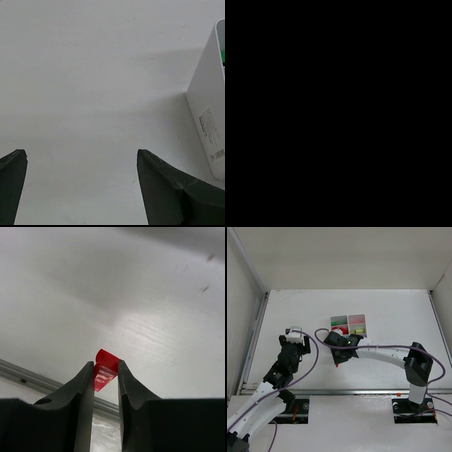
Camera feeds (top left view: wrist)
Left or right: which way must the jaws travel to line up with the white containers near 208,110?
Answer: right
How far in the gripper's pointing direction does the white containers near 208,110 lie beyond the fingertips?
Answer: 4.8 inches
